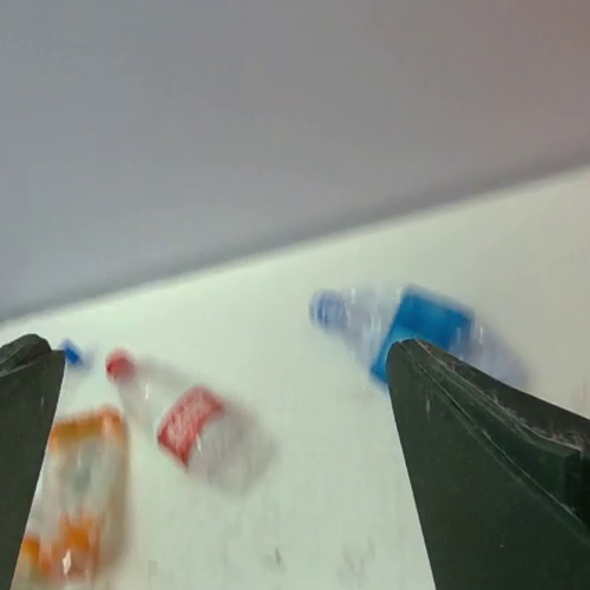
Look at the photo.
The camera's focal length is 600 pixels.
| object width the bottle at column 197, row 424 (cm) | 7 |
